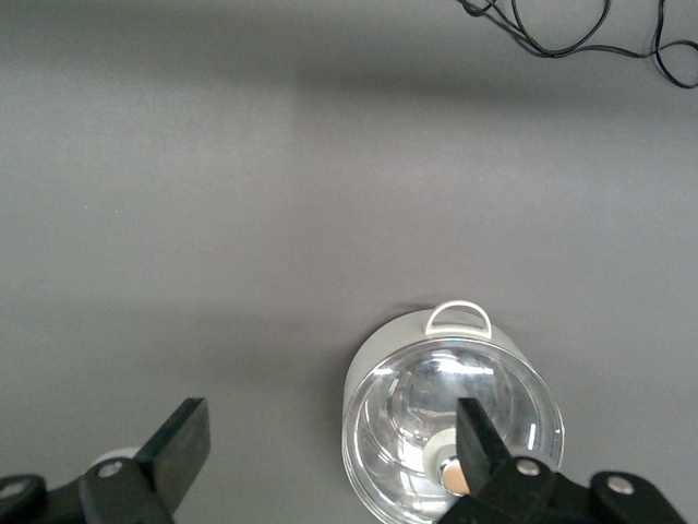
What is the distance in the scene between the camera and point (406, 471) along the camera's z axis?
1.747 ft

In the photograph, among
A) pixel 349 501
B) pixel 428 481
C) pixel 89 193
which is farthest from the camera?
pixel 349 501

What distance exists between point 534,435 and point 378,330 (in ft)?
0.72

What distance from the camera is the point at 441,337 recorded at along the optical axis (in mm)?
448

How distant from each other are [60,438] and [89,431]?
47 millimetres

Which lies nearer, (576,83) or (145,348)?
(576,83)

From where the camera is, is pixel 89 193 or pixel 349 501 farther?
pixel 349 501

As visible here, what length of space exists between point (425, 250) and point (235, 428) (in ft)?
1.23

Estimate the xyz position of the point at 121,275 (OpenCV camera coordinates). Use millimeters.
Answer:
(-321, 17, 585)

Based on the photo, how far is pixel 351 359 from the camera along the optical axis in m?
0.59

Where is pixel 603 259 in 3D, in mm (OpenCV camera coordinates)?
(335, -6, 559)

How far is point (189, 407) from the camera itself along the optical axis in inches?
5.56

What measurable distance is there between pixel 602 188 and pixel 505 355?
0.902 ft

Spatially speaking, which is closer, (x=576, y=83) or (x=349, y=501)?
(x=576, y=83)

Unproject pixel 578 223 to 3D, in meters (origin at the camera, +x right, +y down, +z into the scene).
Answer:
(0.299, -0.053, 0.554)

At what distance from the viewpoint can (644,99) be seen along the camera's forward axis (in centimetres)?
53.2

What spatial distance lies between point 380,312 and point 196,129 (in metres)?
0.35

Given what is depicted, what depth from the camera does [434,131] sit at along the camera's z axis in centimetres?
54.5

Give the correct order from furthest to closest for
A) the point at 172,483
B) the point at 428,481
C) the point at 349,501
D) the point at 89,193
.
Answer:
1. the point at 349,501
2. the point at 89,193
3. the point at 428,481
4. the point at 172,483

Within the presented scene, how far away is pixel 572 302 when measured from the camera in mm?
568

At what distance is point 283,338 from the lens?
589 millimetres

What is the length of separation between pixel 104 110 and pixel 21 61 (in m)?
0.12

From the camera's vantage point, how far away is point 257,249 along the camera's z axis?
0.57 metres
